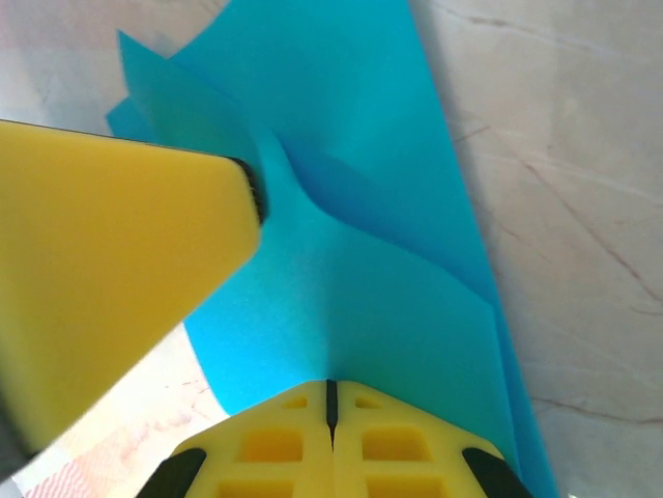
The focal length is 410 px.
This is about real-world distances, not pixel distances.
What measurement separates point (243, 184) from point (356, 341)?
0.04 metres

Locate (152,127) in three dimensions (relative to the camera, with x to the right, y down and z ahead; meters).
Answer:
(-0.044, -0.031, 0.101)

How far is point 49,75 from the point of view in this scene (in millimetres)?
125

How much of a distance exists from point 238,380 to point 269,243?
0.05 metres

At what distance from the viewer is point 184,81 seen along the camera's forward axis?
88mm

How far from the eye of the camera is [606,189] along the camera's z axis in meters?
0.05

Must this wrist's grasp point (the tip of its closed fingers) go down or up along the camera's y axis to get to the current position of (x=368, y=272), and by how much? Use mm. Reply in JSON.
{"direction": "up", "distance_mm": 31}

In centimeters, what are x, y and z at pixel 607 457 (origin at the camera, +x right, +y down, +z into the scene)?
(4.6, 3.3, 6.5)

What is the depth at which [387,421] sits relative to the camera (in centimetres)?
7.0

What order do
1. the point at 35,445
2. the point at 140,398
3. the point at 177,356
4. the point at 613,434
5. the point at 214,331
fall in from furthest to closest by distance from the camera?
the point at 140,398 > the point at 177,356 > the point at 214,331 > the point at 613,434 > the point at 35,445

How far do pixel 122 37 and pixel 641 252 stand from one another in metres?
0.11

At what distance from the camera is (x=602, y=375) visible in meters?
0.06

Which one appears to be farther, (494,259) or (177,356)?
(177,356)

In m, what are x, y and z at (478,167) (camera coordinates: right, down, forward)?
(0.023, -0.013, 0.062)

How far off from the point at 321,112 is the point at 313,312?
1.64 inches

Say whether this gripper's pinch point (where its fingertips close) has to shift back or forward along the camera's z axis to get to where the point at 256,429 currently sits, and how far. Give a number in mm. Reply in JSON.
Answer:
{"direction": "back", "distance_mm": 23}

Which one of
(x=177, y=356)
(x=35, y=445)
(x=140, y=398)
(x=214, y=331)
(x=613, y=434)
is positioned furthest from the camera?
(x=140, y=398)

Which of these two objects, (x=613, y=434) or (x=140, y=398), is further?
(x=140, y=398)

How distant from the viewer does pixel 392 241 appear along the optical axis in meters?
0.07

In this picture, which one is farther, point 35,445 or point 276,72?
point 276,72

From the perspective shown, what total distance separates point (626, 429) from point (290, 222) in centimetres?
6.6

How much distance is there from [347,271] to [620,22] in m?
0.05

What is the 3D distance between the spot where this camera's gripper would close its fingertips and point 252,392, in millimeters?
32

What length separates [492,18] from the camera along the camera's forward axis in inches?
2.13

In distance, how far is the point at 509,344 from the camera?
0.07 meters

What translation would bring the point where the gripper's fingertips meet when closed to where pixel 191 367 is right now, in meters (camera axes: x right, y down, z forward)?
(-0.047, 0.004, 0.044)

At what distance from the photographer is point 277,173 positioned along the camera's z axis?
3.20 inches
